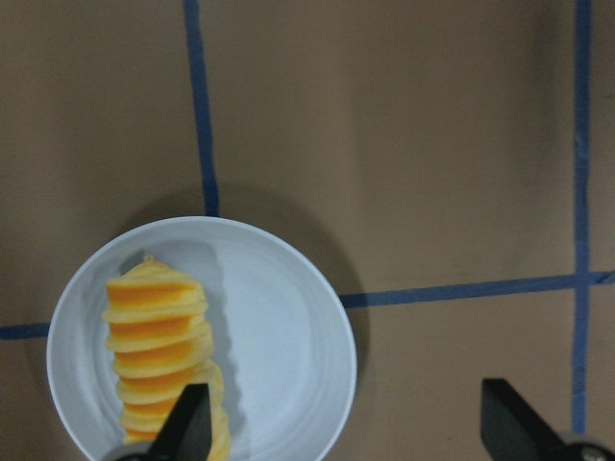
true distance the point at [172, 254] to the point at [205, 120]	9.0cm.
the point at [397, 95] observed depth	28.1cm.
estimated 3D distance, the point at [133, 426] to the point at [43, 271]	12.5cm.
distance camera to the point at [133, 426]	26.2cm.
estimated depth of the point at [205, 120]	28.5cm.
